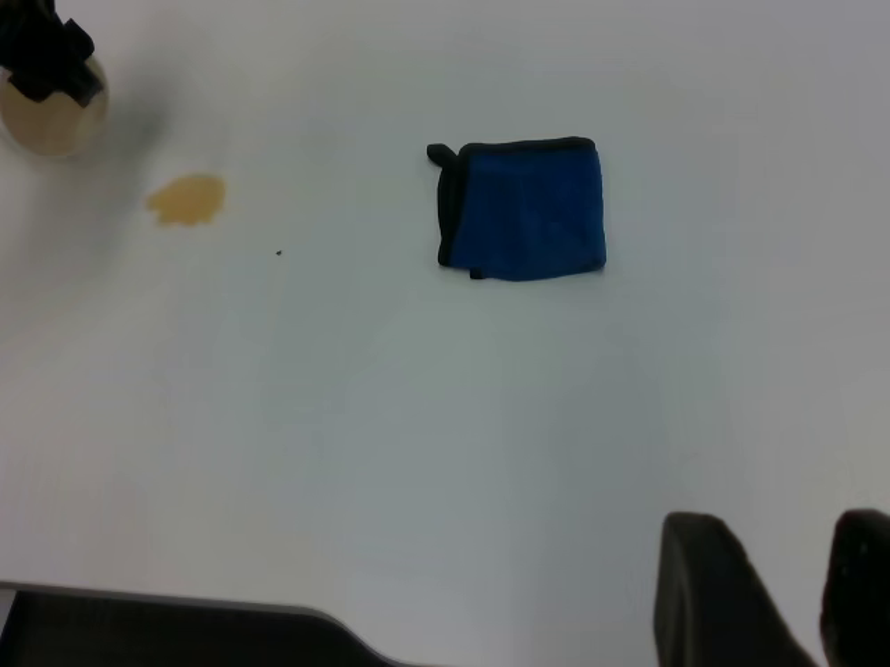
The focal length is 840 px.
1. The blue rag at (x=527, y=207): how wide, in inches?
4 in.
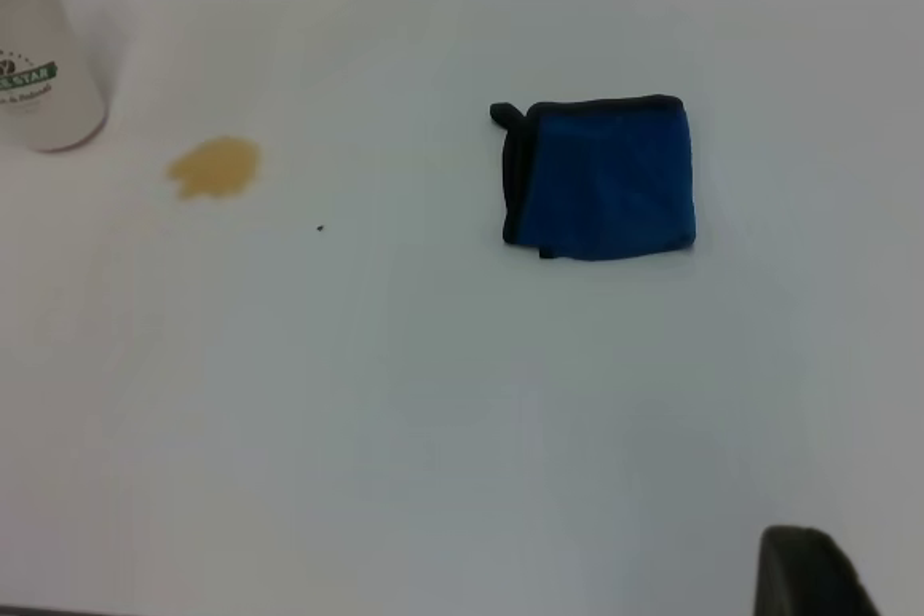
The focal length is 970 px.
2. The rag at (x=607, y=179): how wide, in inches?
4 in.
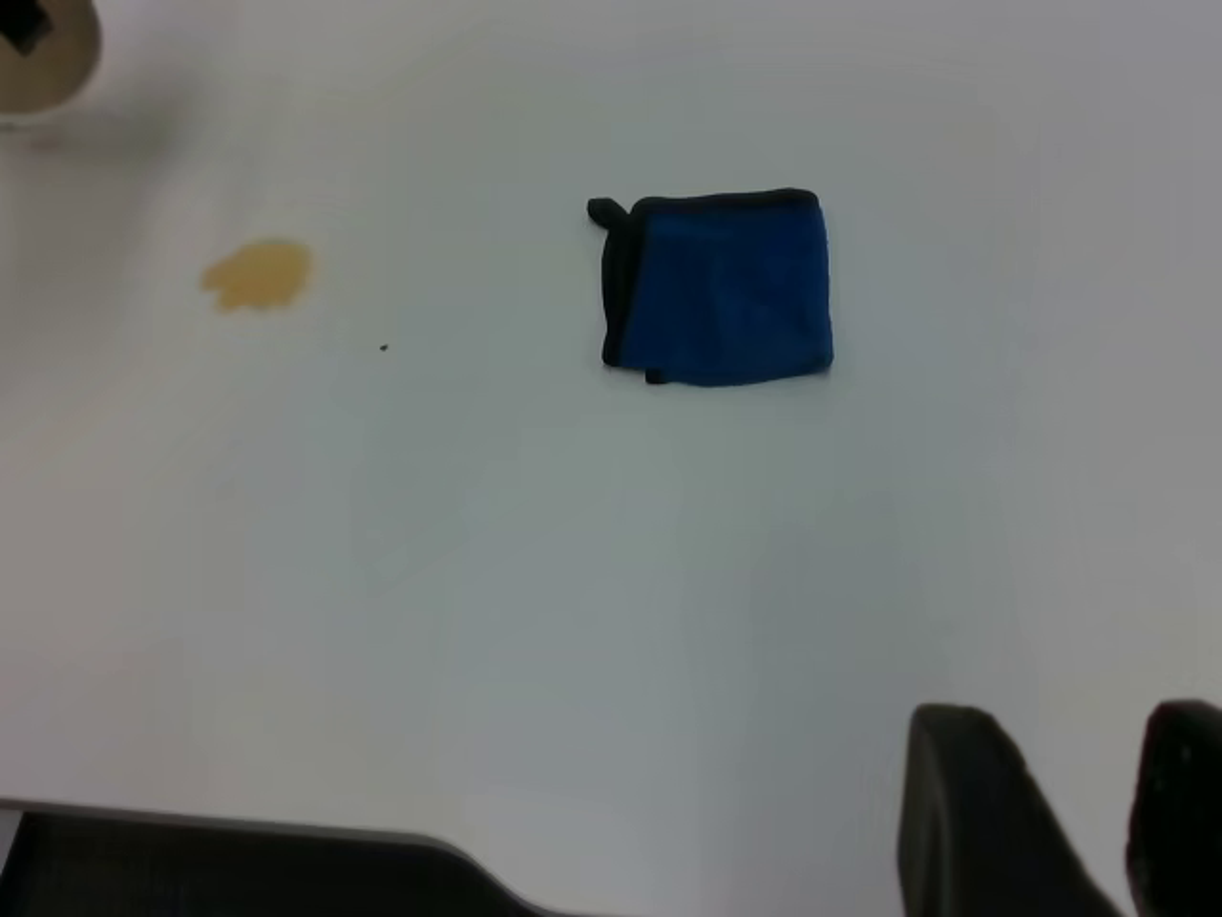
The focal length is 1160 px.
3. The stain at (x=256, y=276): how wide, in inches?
2 in.
